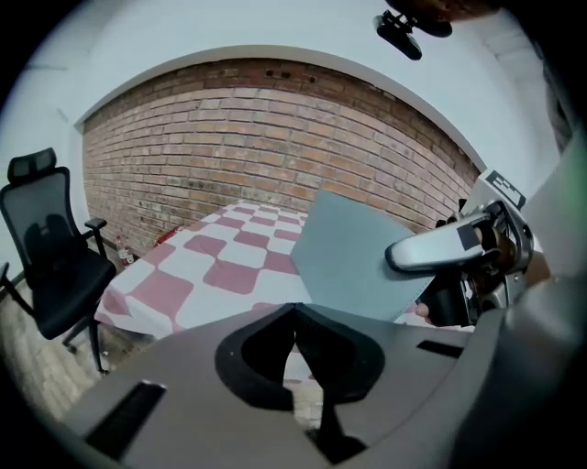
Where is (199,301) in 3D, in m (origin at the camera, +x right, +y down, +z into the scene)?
(-0.126, 0.090, 0.155)

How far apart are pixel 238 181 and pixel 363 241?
2.090ft

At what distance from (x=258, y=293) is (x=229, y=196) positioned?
0.59 meters

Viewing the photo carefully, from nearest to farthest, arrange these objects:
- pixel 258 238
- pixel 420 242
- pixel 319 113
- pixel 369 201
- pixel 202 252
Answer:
pixel 420 242 < pixel 202 252 < pixel 258 238 < pixel 319 113 < pixel 369 201

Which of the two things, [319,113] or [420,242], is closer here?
[420,242]

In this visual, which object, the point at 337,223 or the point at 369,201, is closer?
the point at 337,223

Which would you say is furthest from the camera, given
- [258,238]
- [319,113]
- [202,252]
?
[319,113]

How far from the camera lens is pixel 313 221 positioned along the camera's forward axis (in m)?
0.26

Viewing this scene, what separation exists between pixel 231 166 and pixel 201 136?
23.6 centimetres

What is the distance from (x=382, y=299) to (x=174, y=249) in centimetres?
34.3

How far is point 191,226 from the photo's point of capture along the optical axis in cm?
31.5

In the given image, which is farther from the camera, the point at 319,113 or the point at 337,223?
the point at 319,113

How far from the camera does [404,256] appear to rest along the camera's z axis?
8.6 cm

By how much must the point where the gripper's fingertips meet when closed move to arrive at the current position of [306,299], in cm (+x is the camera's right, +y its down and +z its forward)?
(1.4, 4.8, 9.7)

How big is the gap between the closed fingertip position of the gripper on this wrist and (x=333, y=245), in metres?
0.11

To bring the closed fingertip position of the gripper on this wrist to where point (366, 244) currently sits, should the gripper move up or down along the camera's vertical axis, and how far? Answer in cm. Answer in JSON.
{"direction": "up", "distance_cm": 4.3}

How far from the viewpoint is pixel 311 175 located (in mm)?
598

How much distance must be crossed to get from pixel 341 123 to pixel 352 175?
0.24 m

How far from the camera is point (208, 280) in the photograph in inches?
7.53

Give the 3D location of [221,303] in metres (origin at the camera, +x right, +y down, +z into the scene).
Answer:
(-0.097, 0.093, 0.164)

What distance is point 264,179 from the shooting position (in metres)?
0.61

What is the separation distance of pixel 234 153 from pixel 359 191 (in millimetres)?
624

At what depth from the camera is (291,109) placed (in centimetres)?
47.8

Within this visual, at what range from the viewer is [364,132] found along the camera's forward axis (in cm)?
50.3

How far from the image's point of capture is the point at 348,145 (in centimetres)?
53.3

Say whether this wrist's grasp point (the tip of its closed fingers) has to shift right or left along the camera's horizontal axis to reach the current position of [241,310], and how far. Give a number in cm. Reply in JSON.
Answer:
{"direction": "left", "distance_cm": 7.6}

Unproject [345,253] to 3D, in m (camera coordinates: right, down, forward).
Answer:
(0.069, 0.024, 0.175)
